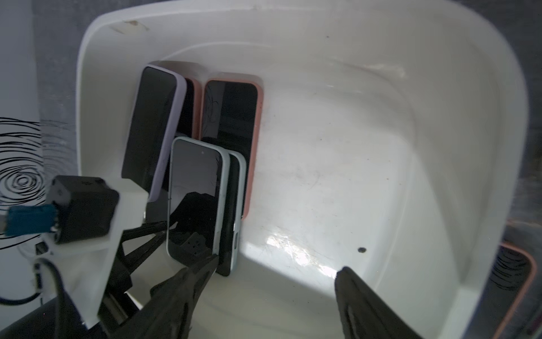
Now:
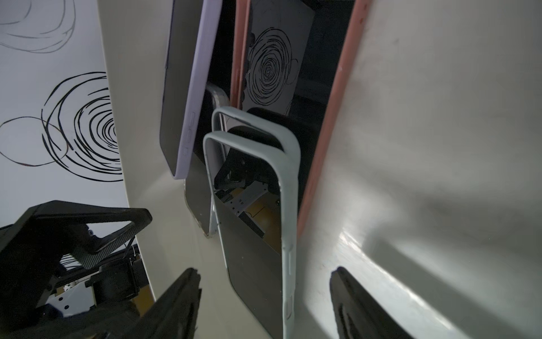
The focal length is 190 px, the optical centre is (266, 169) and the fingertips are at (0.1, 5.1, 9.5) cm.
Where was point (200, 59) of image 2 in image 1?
[173, 118]
